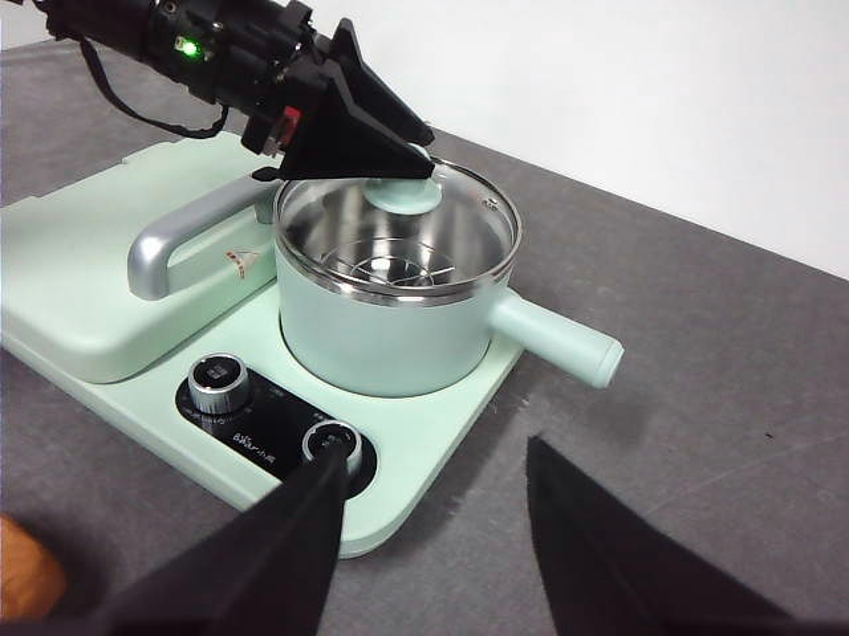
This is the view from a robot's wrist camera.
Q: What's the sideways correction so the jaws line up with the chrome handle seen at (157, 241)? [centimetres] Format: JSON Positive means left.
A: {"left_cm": 16.9}
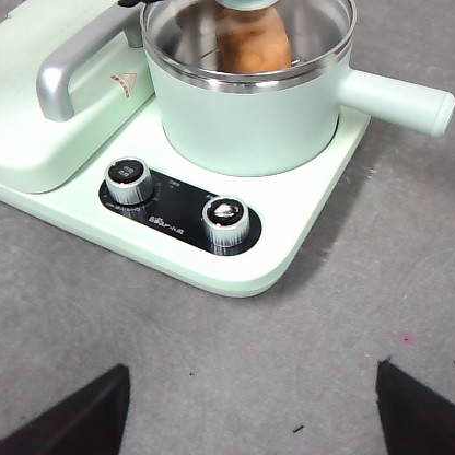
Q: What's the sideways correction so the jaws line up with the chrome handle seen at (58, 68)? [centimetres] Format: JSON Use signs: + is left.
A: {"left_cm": 14.1}
